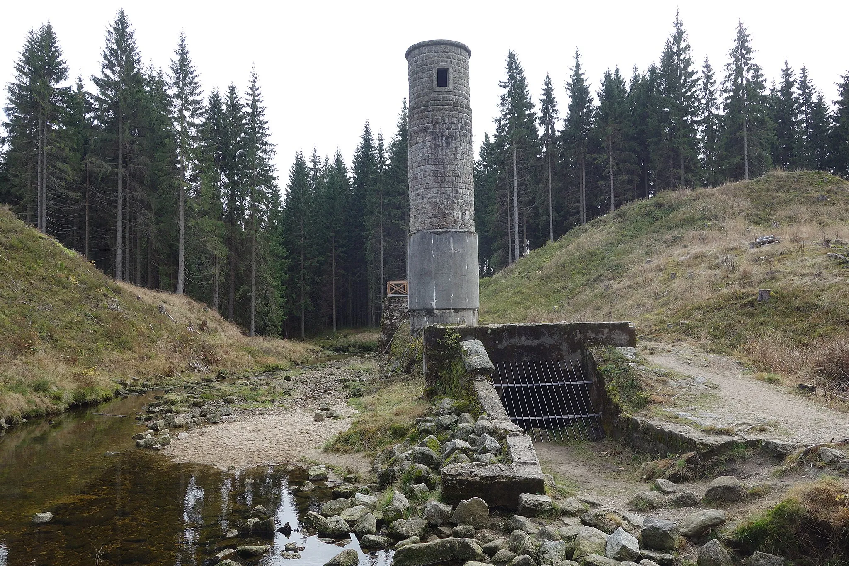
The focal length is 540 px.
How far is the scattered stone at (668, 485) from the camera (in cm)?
620.7
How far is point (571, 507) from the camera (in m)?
5.957
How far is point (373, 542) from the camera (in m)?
6.004
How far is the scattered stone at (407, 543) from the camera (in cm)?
578.1
